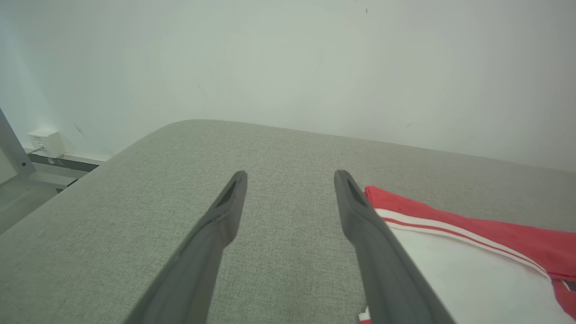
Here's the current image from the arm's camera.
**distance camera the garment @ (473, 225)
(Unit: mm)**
233 mm.

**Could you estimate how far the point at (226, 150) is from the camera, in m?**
0.356 m.

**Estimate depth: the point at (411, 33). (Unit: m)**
0.490 m.

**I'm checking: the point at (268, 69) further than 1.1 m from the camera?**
No.

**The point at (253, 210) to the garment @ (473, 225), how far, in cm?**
24.6 cm.

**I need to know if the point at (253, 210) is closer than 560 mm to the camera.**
Yes.

